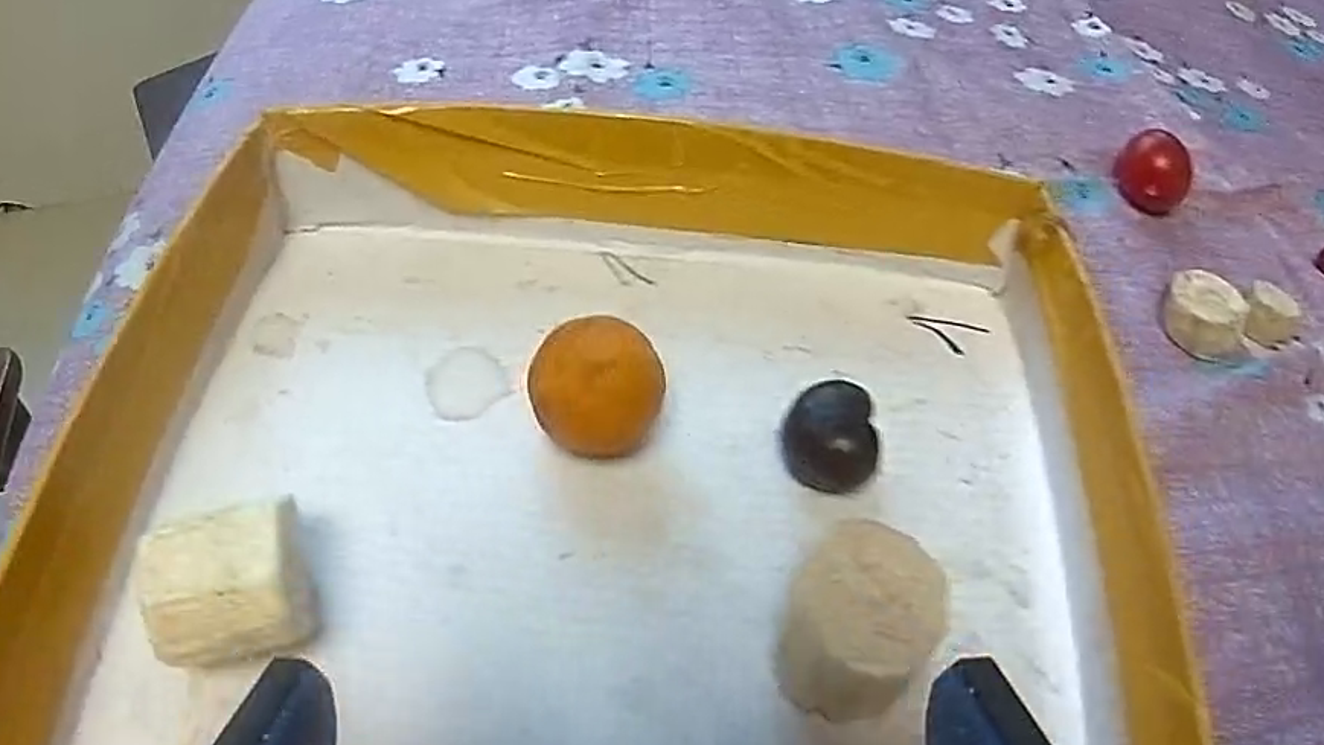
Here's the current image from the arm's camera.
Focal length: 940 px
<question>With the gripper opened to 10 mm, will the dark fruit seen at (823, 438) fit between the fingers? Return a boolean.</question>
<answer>false</answer>
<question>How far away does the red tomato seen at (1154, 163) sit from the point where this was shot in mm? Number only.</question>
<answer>285</answer>
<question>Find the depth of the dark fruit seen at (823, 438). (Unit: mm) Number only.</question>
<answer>212</answer>
